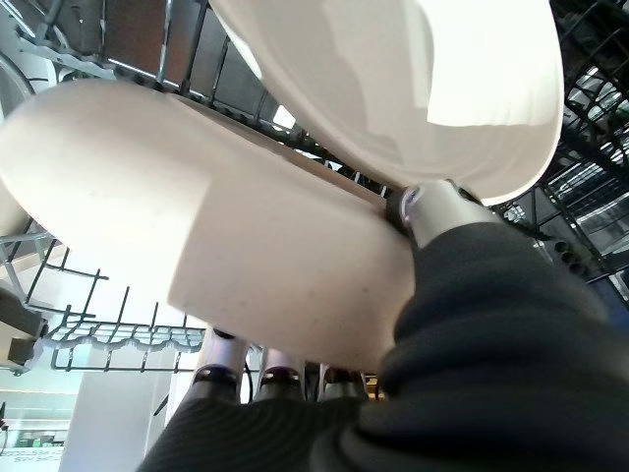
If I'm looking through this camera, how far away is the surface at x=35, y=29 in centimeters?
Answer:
Roughly 17.1cm
